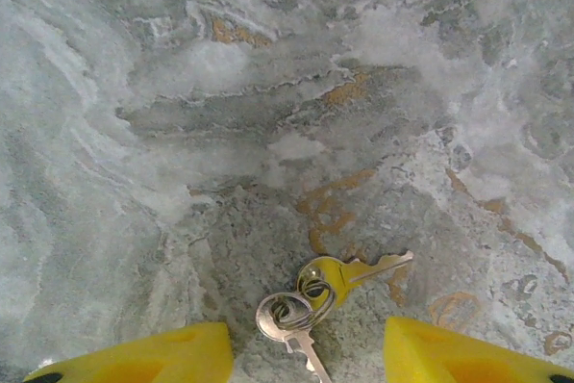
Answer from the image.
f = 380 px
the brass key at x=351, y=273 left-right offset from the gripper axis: 1.2 centimetres to the right
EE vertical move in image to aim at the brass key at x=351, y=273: up
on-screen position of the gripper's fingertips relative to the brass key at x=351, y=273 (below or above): below
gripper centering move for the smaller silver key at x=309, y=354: 0.2 centimetres to the right, 0.6 centimetres down
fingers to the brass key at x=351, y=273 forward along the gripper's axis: 0.7 centimetres
